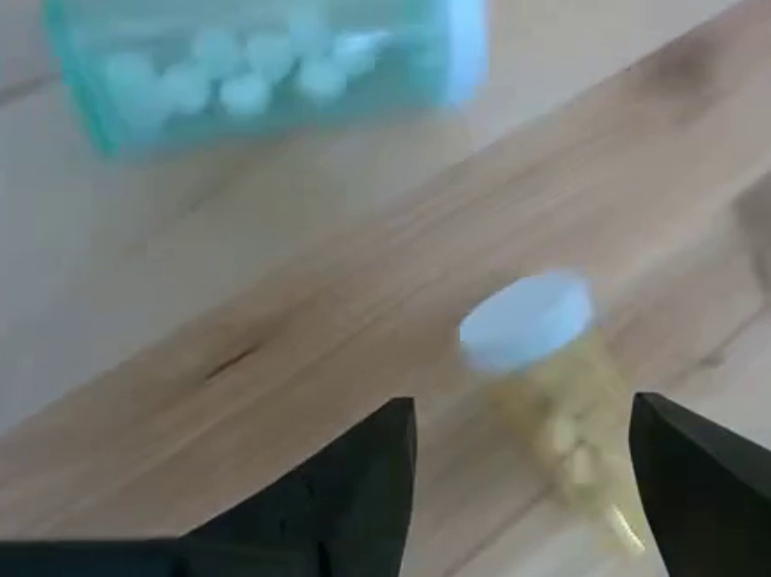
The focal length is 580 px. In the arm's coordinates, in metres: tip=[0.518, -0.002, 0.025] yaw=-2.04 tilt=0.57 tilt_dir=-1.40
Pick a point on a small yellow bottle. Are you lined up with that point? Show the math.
Small yellow bottle: pixel (553, 386)
Going straight down, the gripper lands at: (469, 402)
Gap right in the image ~ 0.021 m
Gap up in the image ~ 0.003 m
Image right, in the arm's axes = (cos(yaw), sin(yaw)) = (cos(-2.04), sin(-2.04)) = (-0.452, -0.892)
Image up, in the arm's axes = (-sin(yaw), cos(yaw)) = (0.892, -0.452)
Move = gap right * image right + gap up * image up = 0.021 * (-0.452, -0.892) + 0.003 * (0.892, -0.452) = (-0.007, -0.020) m
New position = tip + move = (0.518, -0.002) + (-0.007, -0.020) = (0.511, -0.022) m
Length of the move = sqrt((-0.007)**2 + (-0.020)**2) = 0.021 m
Lined up (within 0.02 m)? 0.021 >= 0.02, so no
